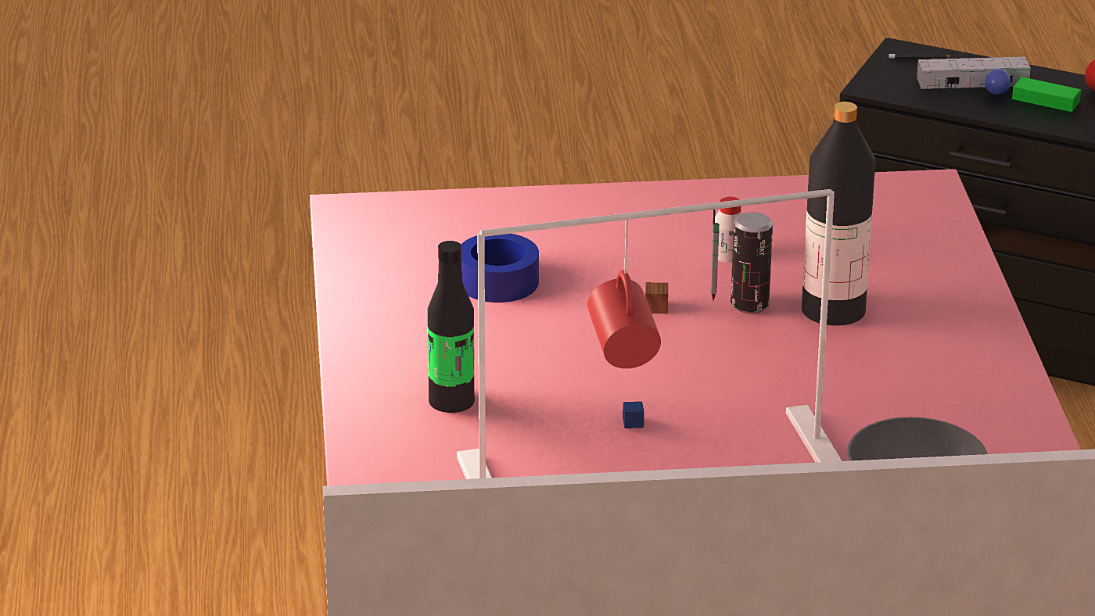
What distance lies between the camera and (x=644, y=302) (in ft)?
12.522

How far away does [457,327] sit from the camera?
3.986 meters

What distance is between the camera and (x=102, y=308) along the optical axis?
5.879m

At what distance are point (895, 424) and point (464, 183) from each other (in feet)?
8.201

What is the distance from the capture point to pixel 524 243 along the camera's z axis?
14.242 feet

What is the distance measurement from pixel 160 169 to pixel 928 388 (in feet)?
8.627

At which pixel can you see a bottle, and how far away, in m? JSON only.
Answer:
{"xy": [450, 336], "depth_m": 3.991}

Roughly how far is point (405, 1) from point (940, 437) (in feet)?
11.036

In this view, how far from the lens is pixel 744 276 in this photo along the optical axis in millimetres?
4241

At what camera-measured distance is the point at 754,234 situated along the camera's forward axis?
420.6cm

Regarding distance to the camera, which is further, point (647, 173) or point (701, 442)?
point (647, 173)

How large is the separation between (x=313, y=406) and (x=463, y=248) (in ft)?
4.314

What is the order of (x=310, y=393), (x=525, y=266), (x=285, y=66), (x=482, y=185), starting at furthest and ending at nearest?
1. (x=285, y=66)
2. (x=482, y=185)
3. (x=310, y=393)
4. (x=525, y=266)

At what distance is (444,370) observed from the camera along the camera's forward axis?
4.017 m

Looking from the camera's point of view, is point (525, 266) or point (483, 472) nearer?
point (483, 472)

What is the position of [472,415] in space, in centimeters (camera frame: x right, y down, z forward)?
(-9.7, 14.0, 404.4)

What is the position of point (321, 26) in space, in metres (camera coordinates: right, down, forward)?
(-0.505, -0.629, 6.958)

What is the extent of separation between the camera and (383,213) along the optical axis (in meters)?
4.514
